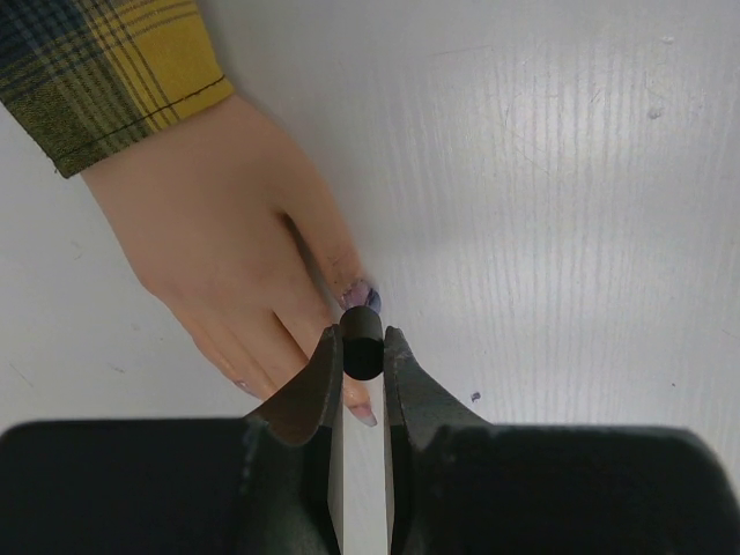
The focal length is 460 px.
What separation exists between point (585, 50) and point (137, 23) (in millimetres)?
144

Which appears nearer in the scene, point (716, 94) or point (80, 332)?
point (716, 94)

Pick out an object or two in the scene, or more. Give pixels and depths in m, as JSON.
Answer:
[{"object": "black brush cap", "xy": [361, 350], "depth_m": 0.138}, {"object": "plaid sleeve", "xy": [105, 69], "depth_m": 0.134}, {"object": "white tabletop", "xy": [555, 231], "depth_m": 0.180}]

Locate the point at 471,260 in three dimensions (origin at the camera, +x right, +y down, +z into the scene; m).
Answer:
(0.041, -0.010, 0.189)

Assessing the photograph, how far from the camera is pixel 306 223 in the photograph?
0.555 ft

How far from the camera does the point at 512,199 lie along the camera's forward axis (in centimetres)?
17.7

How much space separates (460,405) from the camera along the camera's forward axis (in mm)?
84

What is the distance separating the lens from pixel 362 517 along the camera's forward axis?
25.9cm

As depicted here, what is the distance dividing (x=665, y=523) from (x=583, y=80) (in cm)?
16.4

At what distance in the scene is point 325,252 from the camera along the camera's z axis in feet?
0.573

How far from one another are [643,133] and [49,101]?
0.197 meters

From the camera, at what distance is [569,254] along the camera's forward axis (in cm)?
18.3

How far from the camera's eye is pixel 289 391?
3.64 inches

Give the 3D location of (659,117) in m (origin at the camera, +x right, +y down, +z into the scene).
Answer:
(0.102, -0.059, 0.159)

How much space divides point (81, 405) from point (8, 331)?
0.053 metres

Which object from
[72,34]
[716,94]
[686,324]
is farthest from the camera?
[686,324]

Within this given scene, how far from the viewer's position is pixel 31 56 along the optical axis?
129 millimetres

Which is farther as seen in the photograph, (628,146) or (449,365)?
(449,365)
